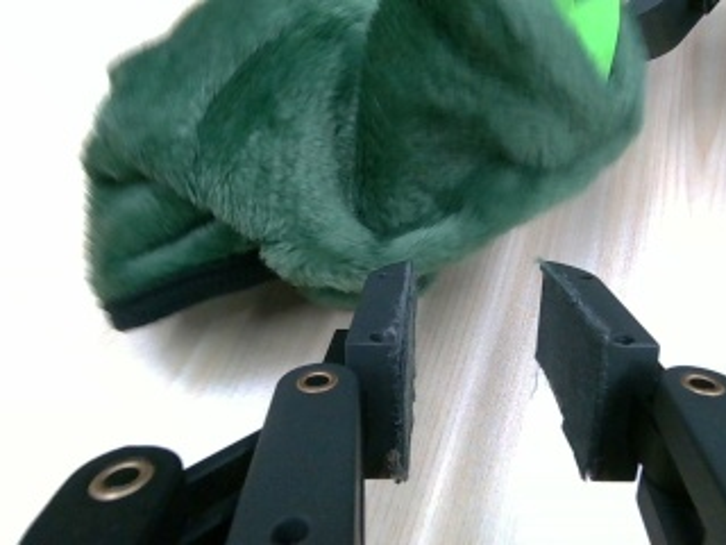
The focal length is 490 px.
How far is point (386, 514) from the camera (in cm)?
14.1
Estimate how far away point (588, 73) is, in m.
0.118
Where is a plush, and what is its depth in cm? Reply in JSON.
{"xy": [352, 146], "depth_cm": 14.2}
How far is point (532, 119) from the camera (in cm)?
12.3
